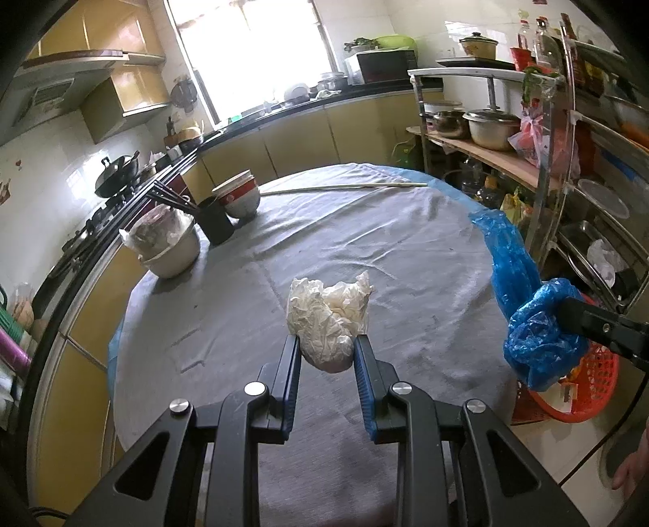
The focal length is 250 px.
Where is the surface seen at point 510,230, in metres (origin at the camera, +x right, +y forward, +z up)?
(0.138, 0.144, 0.036)

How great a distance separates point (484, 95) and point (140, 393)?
175.5cm

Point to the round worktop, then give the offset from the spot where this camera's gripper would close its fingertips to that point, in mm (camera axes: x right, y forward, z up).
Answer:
[406,243], offset (136, 264, 92)

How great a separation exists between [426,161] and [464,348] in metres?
1.021

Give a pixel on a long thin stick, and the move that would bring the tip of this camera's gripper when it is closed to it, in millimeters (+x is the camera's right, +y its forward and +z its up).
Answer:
(344,186), offset (53, 467, 266)

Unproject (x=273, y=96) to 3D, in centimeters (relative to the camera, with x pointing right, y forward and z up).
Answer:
(-40.8, 160.0, 148.0)

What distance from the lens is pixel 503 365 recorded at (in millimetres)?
213

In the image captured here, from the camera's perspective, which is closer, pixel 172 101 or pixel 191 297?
pixel 191 297

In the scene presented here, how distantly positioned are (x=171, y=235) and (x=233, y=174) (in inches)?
47.16

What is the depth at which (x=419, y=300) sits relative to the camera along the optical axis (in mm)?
313

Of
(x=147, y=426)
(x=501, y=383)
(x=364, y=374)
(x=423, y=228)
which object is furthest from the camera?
(x=423, y=228)

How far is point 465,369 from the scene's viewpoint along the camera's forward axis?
230mm

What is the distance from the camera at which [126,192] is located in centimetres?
83.1

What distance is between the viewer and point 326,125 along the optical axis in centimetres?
135.4

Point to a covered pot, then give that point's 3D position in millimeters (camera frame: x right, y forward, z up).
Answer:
(166, 247), at (-351, 475, 68)

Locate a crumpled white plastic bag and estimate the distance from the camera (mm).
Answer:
[327, 320], 112 mm

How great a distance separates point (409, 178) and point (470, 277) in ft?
1.128

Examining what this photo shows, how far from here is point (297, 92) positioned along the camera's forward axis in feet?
4.229

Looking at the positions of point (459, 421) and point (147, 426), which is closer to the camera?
point (459, 421)

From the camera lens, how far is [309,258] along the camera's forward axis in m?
0.434

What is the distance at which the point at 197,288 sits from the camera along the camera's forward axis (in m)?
0.475

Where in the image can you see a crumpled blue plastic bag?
[540,337]
